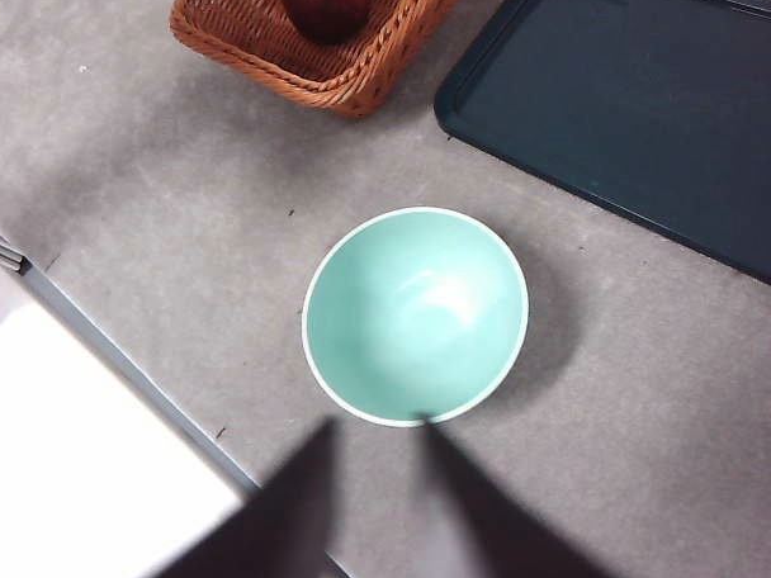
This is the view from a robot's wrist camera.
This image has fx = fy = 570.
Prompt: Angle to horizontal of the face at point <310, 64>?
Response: ~1°

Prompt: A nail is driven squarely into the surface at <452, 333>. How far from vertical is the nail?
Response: ~3°

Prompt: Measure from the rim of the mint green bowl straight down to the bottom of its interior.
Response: ~5.5 cm

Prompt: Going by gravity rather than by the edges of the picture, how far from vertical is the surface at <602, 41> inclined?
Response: ~89°

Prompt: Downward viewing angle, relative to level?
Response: ~63°

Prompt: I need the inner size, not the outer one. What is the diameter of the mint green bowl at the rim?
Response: ~10.7 cm

